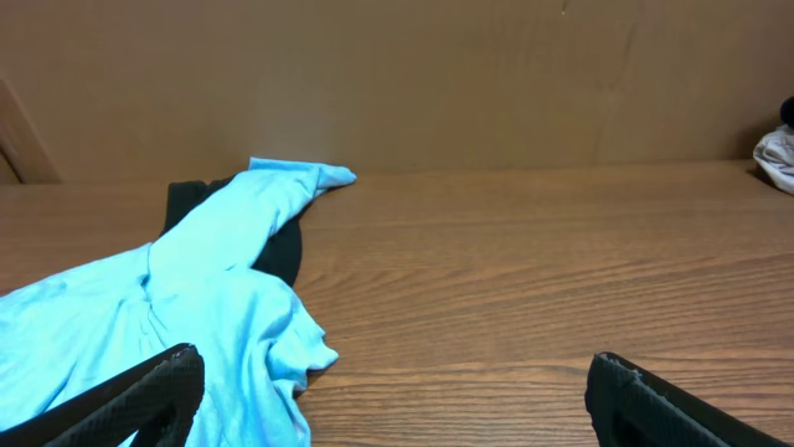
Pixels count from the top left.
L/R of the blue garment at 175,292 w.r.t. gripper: left
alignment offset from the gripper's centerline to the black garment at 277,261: 4.7 inches to the left, 5.4 inches down
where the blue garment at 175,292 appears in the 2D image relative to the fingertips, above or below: above
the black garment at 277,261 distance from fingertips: 12.9 inches
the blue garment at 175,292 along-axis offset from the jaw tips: 7.8 inches
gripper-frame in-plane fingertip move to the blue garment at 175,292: 7.2 inches to the left, 4.8 inches down
